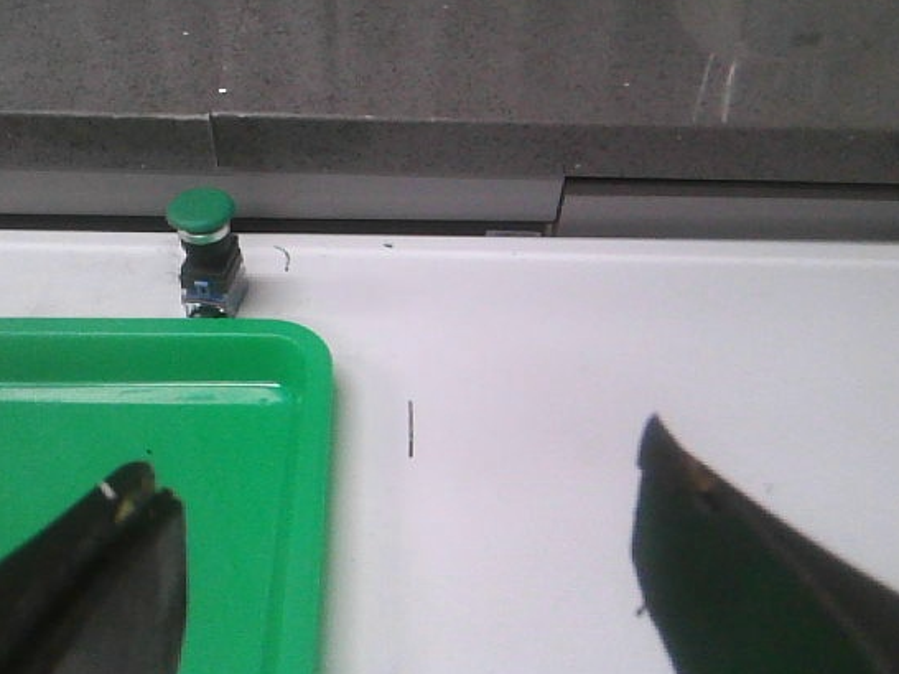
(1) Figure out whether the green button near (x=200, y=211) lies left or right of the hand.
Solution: For the green button near (x=200, y=211), it's left.
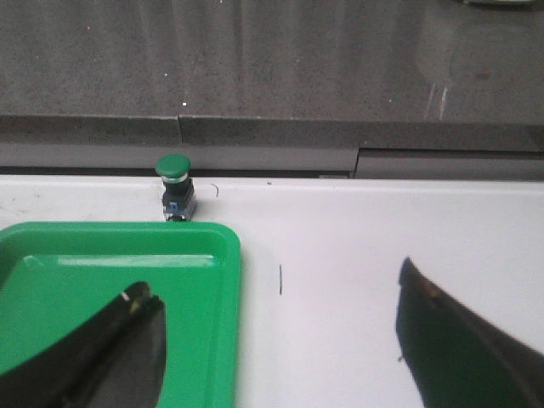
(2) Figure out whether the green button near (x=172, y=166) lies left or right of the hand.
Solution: For the green button near (x=172, y=166), it's left.
